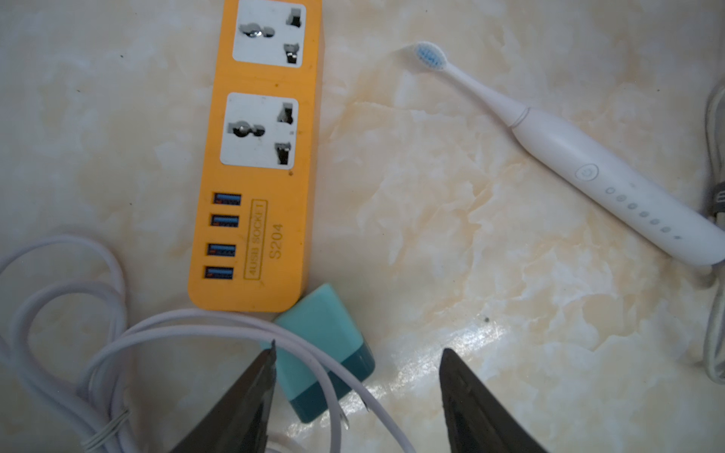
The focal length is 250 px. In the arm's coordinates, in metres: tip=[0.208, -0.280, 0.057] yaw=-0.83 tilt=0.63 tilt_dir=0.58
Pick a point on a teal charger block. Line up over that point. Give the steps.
Teal charger block: pixel (323, 344)
Going straight down, the gripper lands at: (353, 344)
Error right in the image ≈ -0.014 m
Error up in the image ≈ 0.001 m
Image right, in the arm's axes = (cos(yaw), sin(yaw)) = (cos(-0.83), sin(-0.83)) = (0.675, -0.738)
Image up, in the arm's axes = (-sin(yaw), cos(yaw)) = (0.738, 0.675)
Move = error right * image right + error up * image up = -0.014 * (0.675, -0.738) + 0.001 * (0.738, 0.675) = (-0.009, 0.011) m
New position = tip + move = (0.208, -0.280) + (-0.009, 0.011) = (0.199, -0.269) m
Length of the move = sqrt((-0.009)^2 + 0.011^2) = 0.014 m
Lined up already (within 0.02 m)? 0.014 < 0.02, so yes
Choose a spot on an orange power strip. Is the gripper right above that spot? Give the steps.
Orange power strip: pixel (254, 164)
Going straight down, the gripper lands at: (353, 344)
Error right in the image ≈ -0.047 m
Error up in the image ≈ 0.079 m
Image right, in the arm's axes = (cos(yaw), sin(yaw)) = (cos(-0.83), sin(-0.83)) = (0.675, -0.738)
Image up, in the arm's axes = (-sin(yaw), cos(yaw)) = (0.738, 0.675)
Move = error right * image right + error up * image up = -0.047 * (0.675, -0.738) + 0.079 * (0.738, 0.675) = (0.027, 0.088) m
New position = tip + move = (0.208, -0.280) + (0.027, 0.088) = (0.235, -0.192) m
Length of the move = sqrt(0.027^2 + 0.088^2) = 0.092 m
Lined up (within 0.02 m)? 0.092 >= 0.02, so no
